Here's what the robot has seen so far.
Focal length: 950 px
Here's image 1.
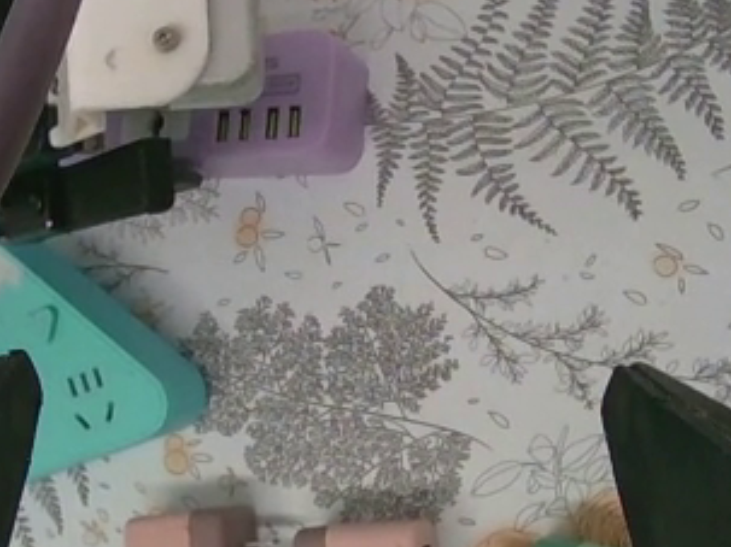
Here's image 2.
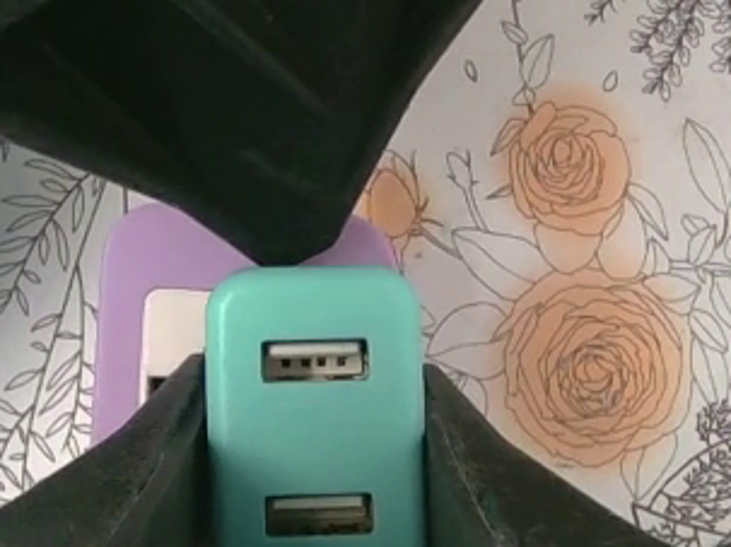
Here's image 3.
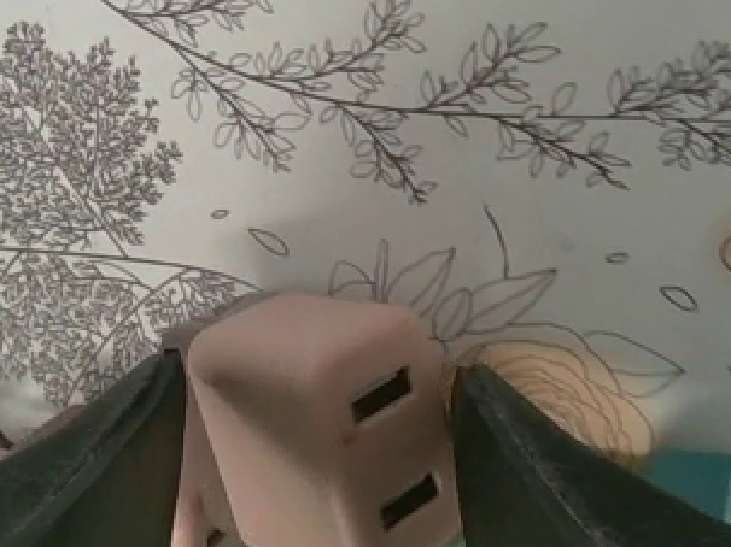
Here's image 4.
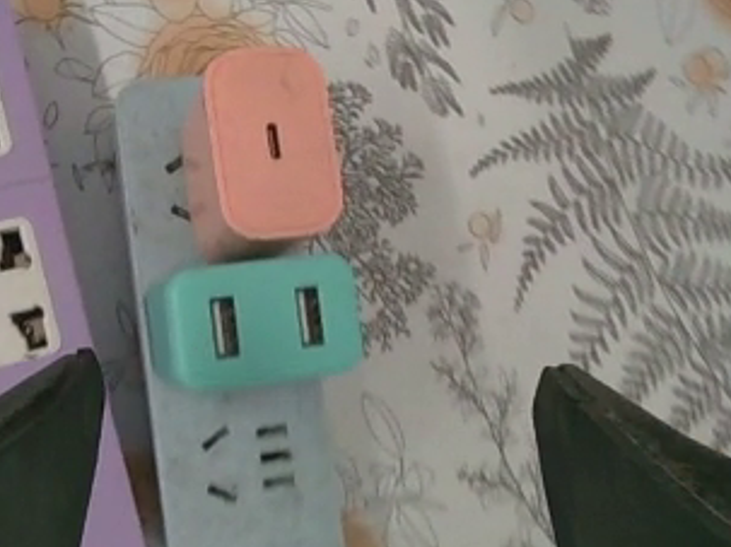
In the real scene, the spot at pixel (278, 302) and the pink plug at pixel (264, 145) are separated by 0.03 m, point to point.
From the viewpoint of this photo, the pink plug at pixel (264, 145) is 0.20 m away.
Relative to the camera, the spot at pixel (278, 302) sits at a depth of 0.20 m.
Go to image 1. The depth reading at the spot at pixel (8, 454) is 0.14 m.
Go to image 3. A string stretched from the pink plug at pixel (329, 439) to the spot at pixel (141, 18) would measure 0.09 m.
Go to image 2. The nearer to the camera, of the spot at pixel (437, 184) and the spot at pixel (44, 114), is the spot at pixel (44, 114).
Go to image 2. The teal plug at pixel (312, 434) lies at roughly 0.11 m from the camera.
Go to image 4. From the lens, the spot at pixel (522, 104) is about 0.30 m away.
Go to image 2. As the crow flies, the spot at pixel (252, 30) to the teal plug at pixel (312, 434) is 0.05 m.
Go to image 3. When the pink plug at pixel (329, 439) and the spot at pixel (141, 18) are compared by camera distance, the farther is the spot at pixel (141, 18).
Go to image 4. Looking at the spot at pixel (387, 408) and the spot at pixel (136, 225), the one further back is the spot at pixel (387, 408).
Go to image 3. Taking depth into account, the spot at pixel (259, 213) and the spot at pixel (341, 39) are 0.04 m apart.
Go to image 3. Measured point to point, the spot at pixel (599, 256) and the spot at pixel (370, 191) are 0.04 m apart.
